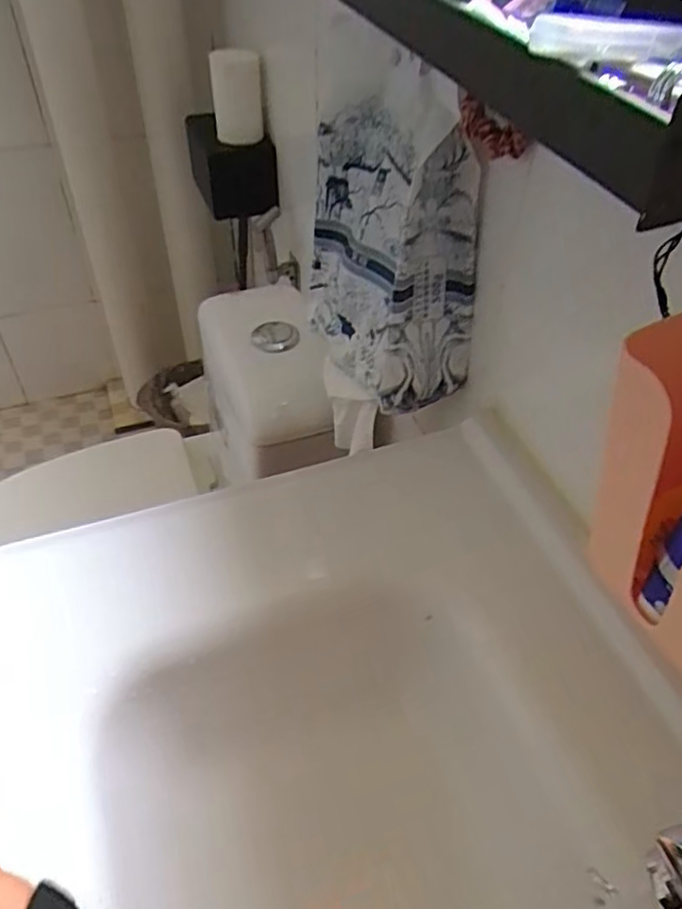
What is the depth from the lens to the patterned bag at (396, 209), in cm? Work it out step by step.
Opposite edges: (403, 54), (386, 414)
Physical size parallel to the image plane ≈ 36.9 cm
Size in pixels = √((403 - 386)² + (414 - 54)²) = 360 px
Focal length ≈ 650 px
Distance from the camera = focal length · physical size / size in pixels = 650 · 36.9 / 360 = 66.6 cm
